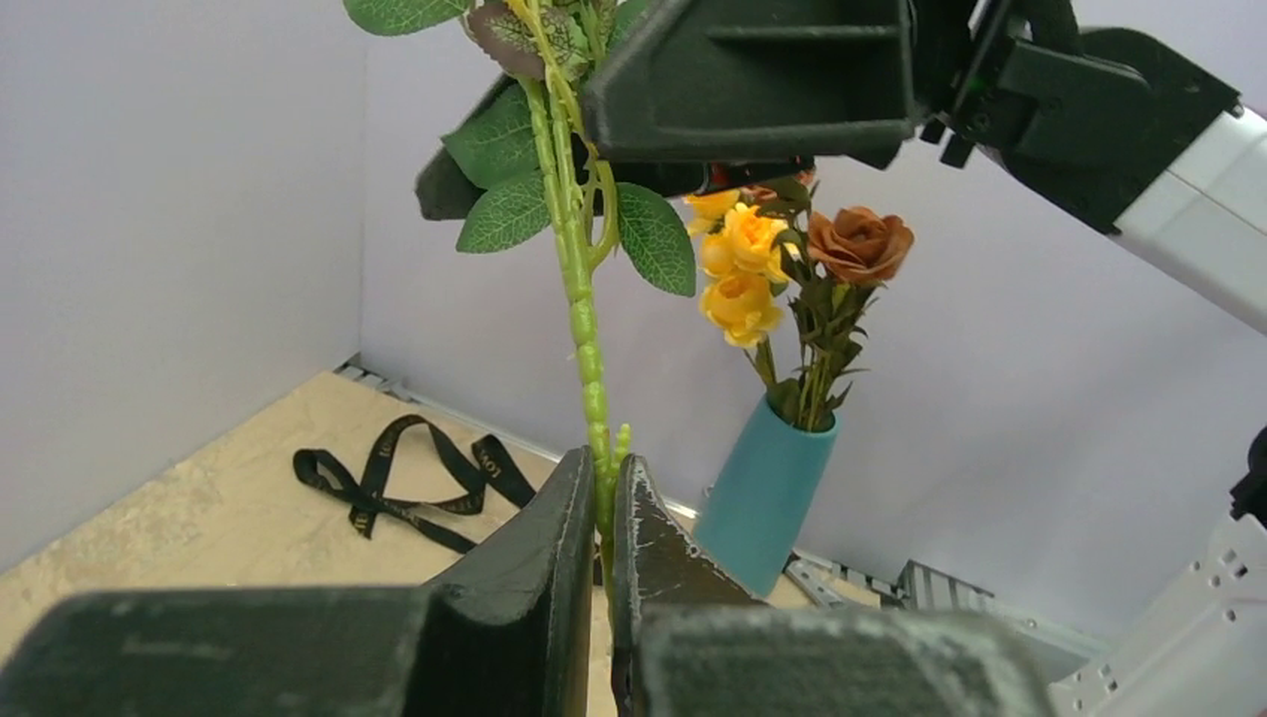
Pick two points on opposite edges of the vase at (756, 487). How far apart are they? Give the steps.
True size ~ 8.6 cm
Edge pixels: (720, 472), (808, 510)
Size in the image = sqrt((808 - 720)**2 + (510 - 472)**2) = 96 px
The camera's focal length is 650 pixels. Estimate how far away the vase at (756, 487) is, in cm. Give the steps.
Depth = focal length * true size / size in the image = 650 * 8.6 / 96 = 58.2 cm
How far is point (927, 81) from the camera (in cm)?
23.0
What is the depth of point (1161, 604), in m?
0.37
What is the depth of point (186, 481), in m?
0.60
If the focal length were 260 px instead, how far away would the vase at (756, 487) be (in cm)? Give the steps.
Depth = focal length * true size / size in the image = 260 * 8.6 / 96 = 23.3 cm
